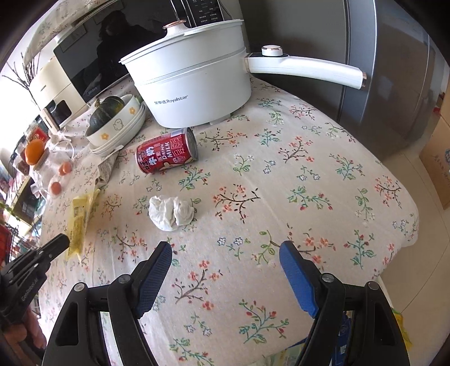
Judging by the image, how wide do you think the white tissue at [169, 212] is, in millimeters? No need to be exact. about 53 mm
